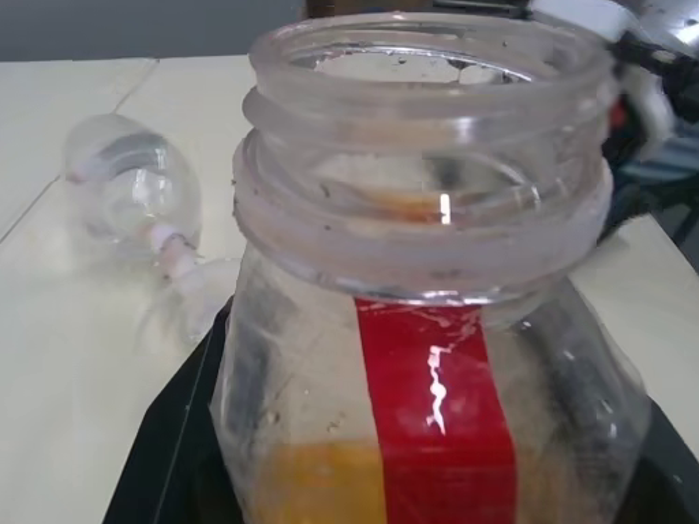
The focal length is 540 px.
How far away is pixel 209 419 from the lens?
0.214 feet

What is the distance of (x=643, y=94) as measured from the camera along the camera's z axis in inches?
9.82

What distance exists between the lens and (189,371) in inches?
2.77

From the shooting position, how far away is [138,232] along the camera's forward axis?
11.93 inches

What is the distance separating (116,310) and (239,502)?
9.25 inches

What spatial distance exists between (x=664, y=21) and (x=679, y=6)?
1.6 cm

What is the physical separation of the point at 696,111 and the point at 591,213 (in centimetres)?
25.2

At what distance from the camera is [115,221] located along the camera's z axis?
0.311 metres

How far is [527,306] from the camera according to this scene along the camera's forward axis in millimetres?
66

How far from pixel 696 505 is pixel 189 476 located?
0.057 m

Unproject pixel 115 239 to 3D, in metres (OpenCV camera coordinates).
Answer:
(-0.133, -0.013, 0.304)

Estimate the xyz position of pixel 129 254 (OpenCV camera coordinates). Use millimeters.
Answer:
(-123, -4, 300)

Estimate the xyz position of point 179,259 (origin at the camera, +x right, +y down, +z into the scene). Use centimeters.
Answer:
(-9.0, -0.1, 28.5)

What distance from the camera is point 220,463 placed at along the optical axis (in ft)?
0.210

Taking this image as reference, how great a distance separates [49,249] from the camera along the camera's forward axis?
0.315 metres

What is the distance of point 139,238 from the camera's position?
301 millimetres
